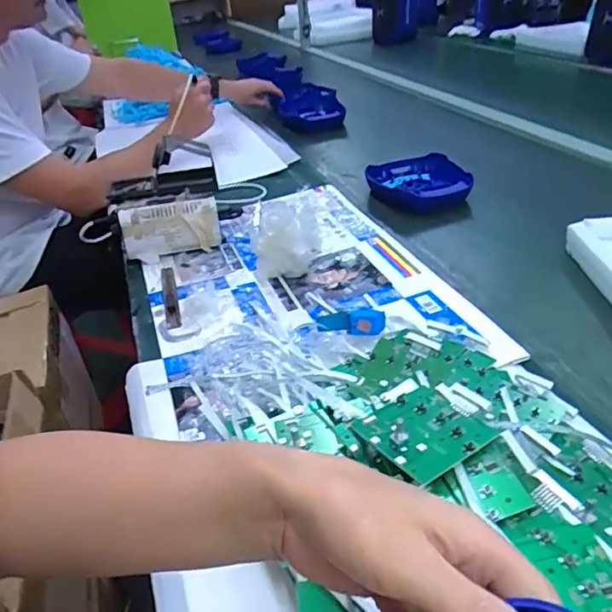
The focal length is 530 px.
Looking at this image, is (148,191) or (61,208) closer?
(148,191)

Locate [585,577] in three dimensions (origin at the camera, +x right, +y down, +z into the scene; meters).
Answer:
(0.166, 0.162, 0.317)

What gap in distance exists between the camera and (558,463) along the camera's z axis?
0.440 metres

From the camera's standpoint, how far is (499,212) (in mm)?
936

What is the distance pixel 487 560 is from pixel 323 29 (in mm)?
2706

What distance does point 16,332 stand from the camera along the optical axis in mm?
971

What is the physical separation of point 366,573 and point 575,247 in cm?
69.1

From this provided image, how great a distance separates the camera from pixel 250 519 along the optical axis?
234 mm

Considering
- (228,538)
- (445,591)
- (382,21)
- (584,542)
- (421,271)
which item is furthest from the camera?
(382,21)

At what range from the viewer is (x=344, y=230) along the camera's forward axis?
2.823 ft

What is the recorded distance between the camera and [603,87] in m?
1.793

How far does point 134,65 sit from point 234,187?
858mm

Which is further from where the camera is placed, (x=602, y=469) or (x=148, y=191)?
(x=148, y=191)

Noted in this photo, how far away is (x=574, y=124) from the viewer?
1912 mm

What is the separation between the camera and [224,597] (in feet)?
1.260

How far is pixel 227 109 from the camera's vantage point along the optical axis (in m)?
1.513

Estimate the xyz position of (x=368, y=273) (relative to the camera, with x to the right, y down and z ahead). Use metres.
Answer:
(0.088, -0.046, 0.745)

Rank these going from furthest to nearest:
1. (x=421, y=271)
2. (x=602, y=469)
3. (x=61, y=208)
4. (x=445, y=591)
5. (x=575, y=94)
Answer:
(x=575, y=94) → (x=61, y=208) → (x=421, y=271) → (x=602, y=469) → (x=445, y=591)

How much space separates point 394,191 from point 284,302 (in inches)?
15.72

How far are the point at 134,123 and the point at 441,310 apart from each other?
1.334m

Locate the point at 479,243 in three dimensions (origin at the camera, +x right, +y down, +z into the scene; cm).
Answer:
(28.0, -10.1, 86.0)

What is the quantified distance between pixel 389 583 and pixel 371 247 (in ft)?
2.137

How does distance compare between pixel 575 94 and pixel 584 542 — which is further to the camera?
pixel 575 94
